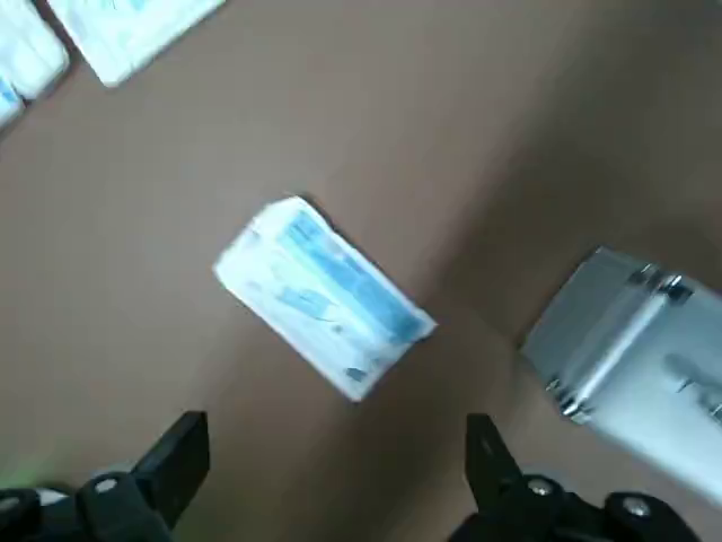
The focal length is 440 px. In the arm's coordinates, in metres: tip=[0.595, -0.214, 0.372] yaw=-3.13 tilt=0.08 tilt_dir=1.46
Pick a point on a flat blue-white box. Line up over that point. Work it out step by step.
Flat blue-white box: at (322, 297)
Spot straight below the gripper: (364, 258)
Gap right in the image ≈ -0.049 m
Gap up in the image ≈ -0.044 m
Image right, in the arm's axes = (cos(yaw), sin(yaw)) = (cos(-3.13), sin(-3.13)) = (-1.000, -0.012)
Image up, in the arm's axes = (-sin(yaw), cos(yaw)) = (0.012, -1.000)
Move = gap right × image right + gap up × image up = -0.049 × (-1.000, -0.012) + (-0.044) × (0.012, -1.000) = (0.048, 0.045) m
Goal = tip + move = (0.595, -0.214) + (0.048, 0.045) = (0.643, -0.169) m
Length of the move = √(0.048² + 0.045²) = 0.066 m
Lined up already (within 0.02 m)? 0.066 ≥ 0.02, so no
